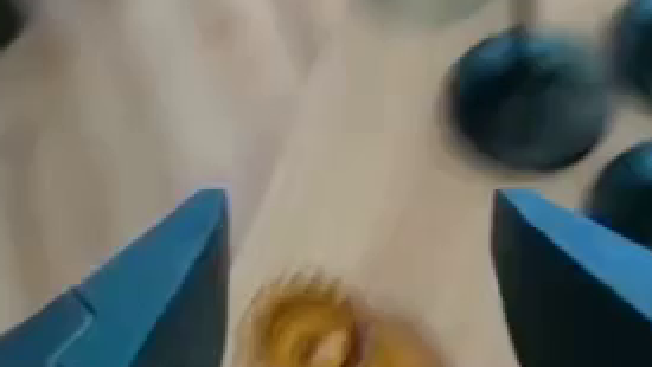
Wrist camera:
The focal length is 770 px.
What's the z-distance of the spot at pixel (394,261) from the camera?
0.311 meters.
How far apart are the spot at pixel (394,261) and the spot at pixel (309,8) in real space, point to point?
0.298 meters.
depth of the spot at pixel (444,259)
0.308 meters.
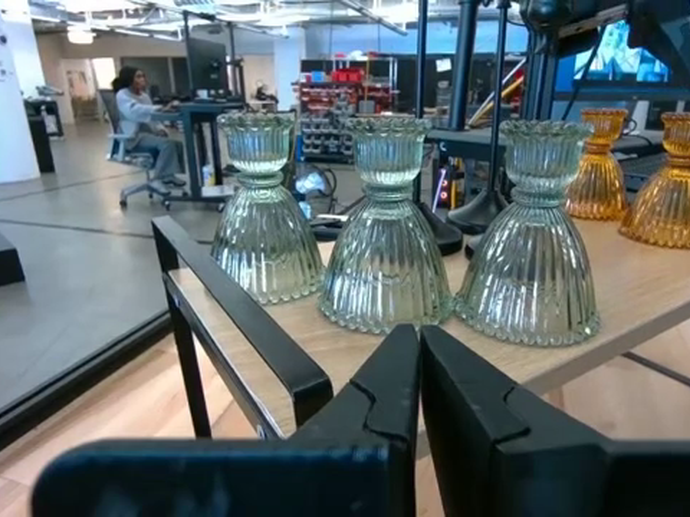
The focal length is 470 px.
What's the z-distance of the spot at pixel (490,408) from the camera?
0.065 meters.
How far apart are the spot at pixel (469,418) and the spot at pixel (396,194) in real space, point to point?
0.143 meters.
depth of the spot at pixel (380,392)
0.071 meters.
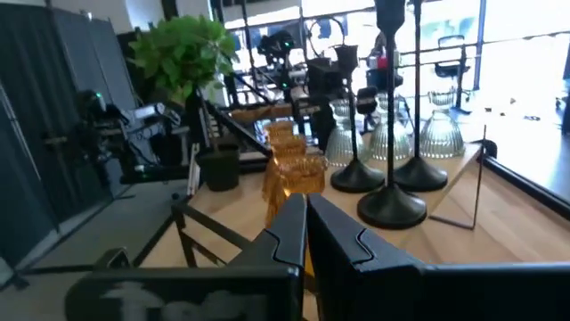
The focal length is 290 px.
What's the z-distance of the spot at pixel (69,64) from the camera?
2.500 meters.
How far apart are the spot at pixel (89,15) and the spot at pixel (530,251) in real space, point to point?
3.439 meters.
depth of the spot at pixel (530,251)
0.417 meters.
